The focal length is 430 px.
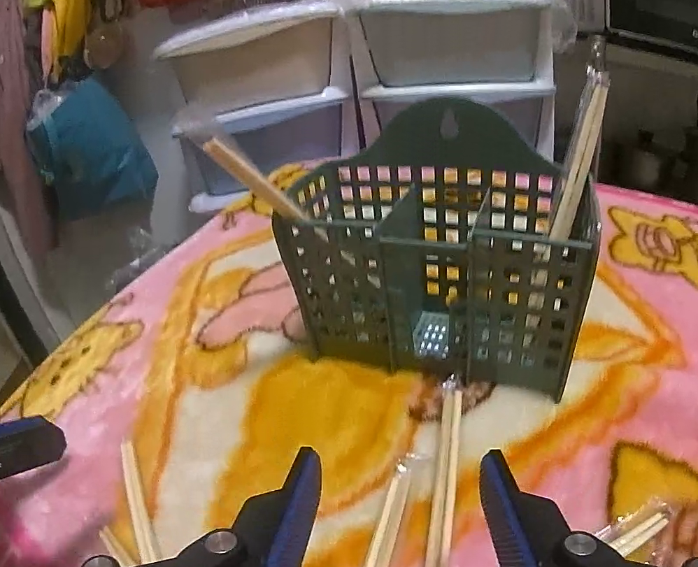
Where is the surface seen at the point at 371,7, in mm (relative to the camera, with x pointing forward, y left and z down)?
(583, -21, -445)

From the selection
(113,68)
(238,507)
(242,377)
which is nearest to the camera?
(238,507)

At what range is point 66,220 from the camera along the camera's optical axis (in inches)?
42.72

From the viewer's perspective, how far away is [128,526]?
0.656ft

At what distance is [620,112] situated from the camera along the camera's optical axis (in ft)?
3.01

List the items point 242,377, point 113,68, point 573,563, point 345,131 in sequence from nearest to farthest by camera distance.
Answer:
1. point 573,563
2. point 242,377
3. point 345,131
4. point 113,68

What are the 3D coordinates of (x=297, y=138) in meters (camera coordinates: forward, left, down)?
(0.760, 0.098, -0.270)

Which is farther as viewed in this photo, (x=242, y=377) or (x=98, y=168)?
(x=98, y=168)

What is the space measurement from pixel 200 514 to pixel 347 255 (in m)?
0.17

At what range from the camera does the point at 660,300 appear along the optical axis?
0.29 metres

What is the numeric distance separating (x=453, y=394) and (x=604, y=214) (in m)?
0.35

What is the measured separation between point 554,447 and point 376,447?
0.330 ft

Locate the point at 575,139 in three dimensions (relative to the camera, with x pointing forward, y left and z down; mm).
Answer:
(211, -124, -87)

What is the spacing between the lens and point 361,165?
0.937ft

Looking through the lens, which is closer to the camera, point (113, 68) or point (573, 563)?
point (573, 563)

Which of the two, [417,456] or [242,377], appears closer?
[417,456]

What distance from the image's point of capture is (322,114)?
0.74 meters

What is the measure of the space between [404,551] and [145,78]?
1.19 metres

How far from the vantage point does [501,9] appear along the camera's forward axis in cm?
55.3

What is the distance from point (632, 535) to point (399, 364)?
6.99 inches

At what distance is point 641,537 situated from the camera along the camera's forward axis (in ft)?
0.46

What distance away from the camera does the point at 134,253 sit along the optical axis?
3.445 ft

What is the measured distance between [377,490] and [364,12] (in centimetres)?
69.0
